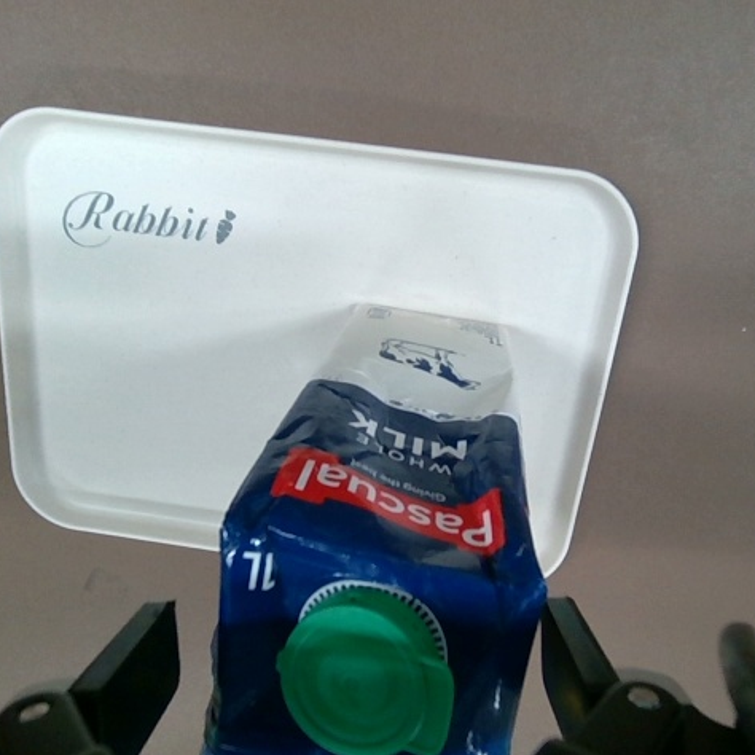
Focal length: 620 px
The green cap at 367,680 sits 4.7 cm from the gripper's fingertips.
